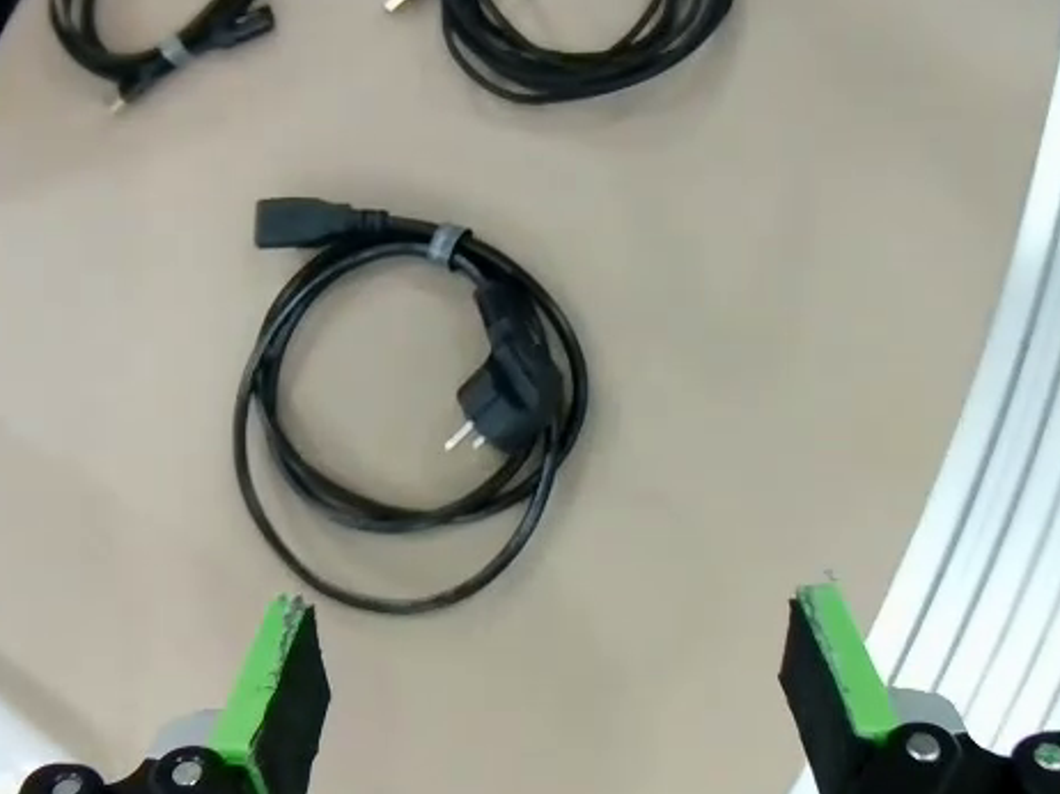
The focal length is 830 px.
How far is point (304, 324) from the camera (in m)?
0.374
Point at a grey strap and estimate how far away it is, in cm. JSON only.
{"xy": [448, 237], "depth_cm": 35.1}
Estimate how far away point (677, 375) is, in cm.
35.4
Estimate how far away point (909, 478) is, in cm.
33.9
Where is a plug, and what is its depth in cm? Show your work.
Position in the image: (508, 402)
Opposite edges: (498, 449), (527, 302)
Span in the image = √((527 - 498)² + (449 - 302)²) = 150 px
Physical span ≈ 6.3 cm
Distance from the camera = focal length × physical span / span in the image = 830 × 6.3 / 150 = 34.9 cm
